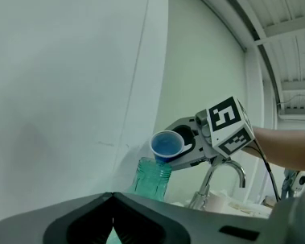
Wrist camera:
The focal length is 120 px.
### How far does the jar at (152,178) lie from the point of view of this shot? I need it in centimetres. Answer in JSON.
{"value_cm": 20.7}

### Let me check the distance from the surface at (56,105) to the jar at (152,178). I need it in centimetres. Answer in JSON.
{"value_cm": 25.3}

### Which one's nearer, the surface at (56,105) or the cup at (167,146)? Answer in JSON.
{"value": "surface at (56,105)"}

